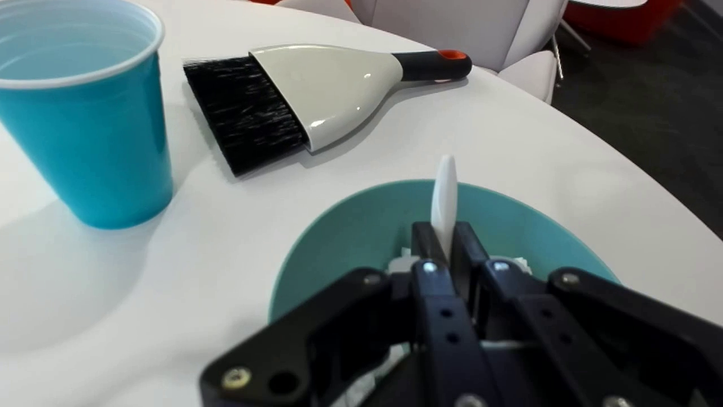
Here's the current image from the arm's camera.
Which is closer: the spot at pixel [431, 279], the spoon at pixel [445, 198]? The spot at pixel [431, 279] is nearer.
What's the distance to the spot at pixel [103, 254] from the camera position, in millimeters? 257 mm.
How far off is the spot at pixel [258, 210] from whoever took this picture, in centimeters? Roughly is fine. Its depth is about 30 cm.
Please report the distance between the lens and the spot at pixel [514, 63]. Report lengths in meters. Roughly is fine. Somewhere near 1.09 m.
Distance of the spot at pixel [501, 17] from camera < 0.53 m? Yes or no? no
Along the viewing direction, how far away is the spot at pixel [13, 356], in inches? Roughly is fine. About 8 in.
